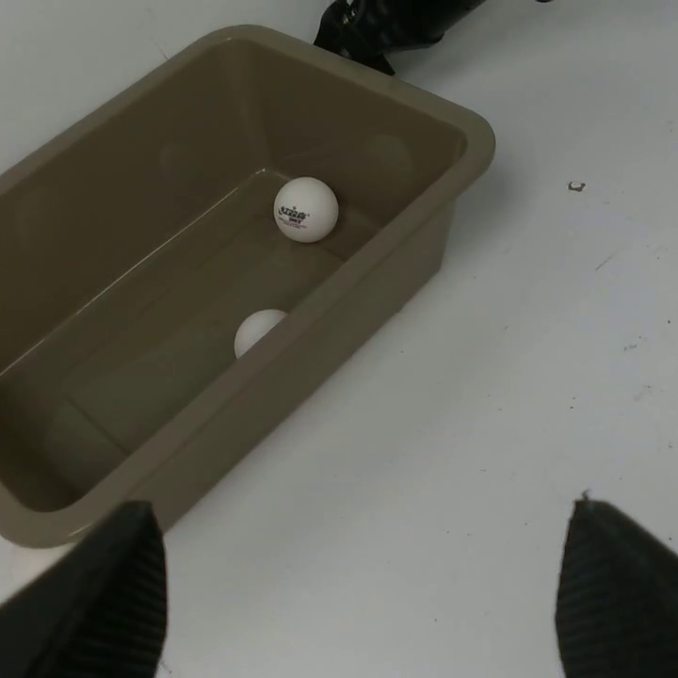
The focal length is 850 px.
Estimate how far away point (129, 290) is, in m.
0.538
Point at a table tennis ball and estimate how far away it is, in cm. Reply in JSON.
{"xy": [307, 205], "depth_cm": 50.9}
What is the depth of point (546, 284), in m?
0.499
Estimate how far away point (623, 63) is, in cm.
62.3
